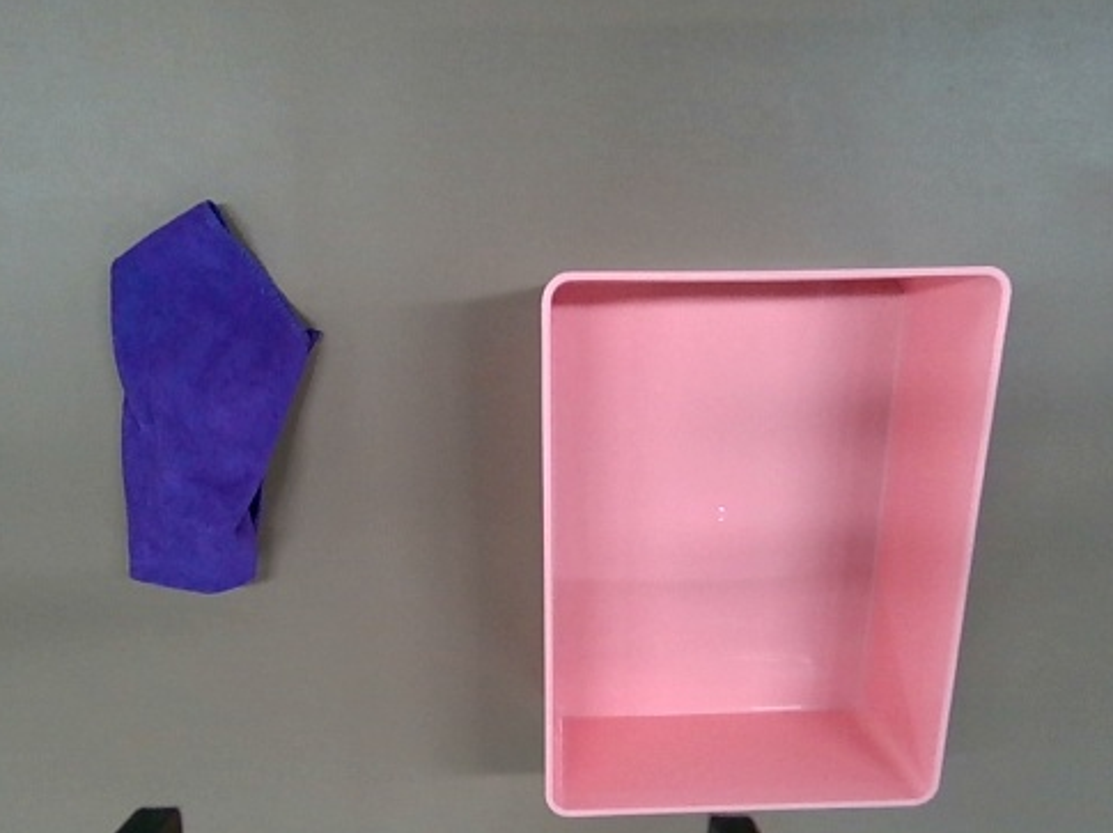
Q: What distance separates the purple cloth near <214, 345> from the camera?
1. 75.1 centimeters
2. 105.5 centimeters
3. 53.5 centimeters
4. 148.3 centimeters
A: 3.
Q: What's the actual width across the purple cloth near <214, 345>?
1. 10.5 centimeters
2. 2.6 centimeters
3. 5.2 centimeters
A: 1.
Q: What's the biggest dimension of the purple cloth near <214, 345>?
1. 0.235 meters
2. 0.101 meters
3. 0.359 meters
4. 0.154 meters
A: 1.
